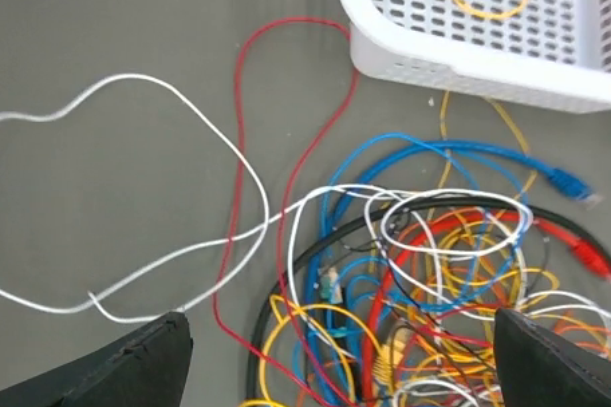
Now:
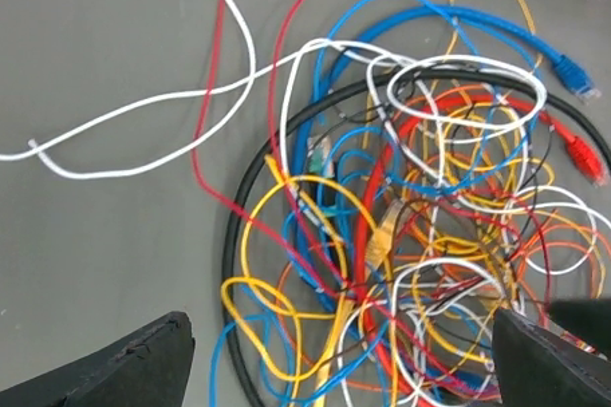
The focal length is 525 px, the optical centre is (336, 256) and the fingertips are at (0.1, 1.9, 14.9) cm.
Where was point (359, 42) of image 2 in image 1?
[358, 183]
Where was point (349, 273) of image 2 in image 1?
[357, 389]
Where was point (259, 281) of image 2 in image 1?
[274, 403]
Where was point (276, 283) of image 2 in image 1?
[294, 401]
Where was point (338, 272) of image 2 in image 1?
[347, 388]
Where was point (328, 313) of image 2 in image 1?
out of view
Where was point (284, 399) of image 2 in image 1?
out of view
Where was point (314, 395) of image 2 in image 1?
out of view
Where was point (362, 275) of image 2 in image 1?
[370, 389]
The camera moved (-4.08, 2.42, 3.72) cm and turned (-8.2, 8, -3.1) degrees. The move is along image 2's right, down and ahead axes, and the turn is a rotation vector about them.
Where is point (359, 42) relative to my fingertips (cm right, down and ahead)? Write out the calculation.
Match in image 1: (358, 183)
Lens distortion: small
With the camera's turn undone = (358, 183) rotated by (8.2, -8, 3.1) degrees = (290, 103)
Shift in x = 290 - 359 = -69 px
Pixels from centre = 290 - 336 = -46 px
Depth = (focal length · move right - pixels from centre · move ahead) / shift = (525 · (-4.08) - (-46) · 3.72) / (-69) = (-2142 - (-171.12)) / (-69) = -1970.88 / (-69) = 28.6 cm
Right of the camera = (x - centre x) · depth / focal length = (359 - 336) · 28.6 / 525 = 1.3 cm
Down from the camera = (y - centre y) · depth / focal length = (42 - 256) · 28.6 / 525 = -11.7 cm
Offset = (right, down, depth) - fingertips = (1.3, -11.7, 28.6) - (0.1, 1.9, 14.9) = (1.2, -13.6, 13.7) cm
Between the fingers? no
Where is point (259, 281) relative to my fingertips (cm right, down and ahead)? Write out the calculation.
Match in image 1: (274, 403)
Lens distortion: small
With the camera's turn undone = (274, 403) rotated by (8.2, -8, 3.1) degrees = (195, 322)
Shift in x = 195 - 259 = -64 px
Pixels from centre = 195 - 336 = -141 px
Depth = (focal length · move right - pixels from centre · move ahead) / shift = (525 · (-4.08) - (-141) · 3.72) / (-64) = (-2142 - (-524.52)) / (-64) = -1617.48 / (-64) = 25.3 cm
Right of the camera = (x - centre x) · depth / focal length = (259 - 336) · 25.3 / 525 = -3.7 cm
Down from the camera = (y - centre y) · depth / focal length = (281 - 256) · 25.3 / 525 = 1.2 cm
Offset = (right, down, depth) - fingertips = (-3.7, 1.2, 25.3) - (0.1, 1.9, 14.9) = (-3.8, -0.7, 10.4) cm
Between the fingers? no
